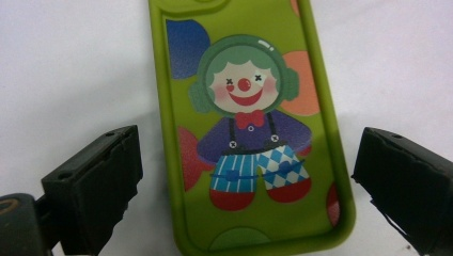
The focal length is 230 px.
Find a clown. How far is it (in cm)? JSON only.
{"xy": [246, 121], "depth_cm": 10.1}
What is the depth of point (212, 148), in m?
0.100
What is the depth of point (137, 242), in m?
0.105
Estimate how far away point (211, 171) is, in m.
0.099
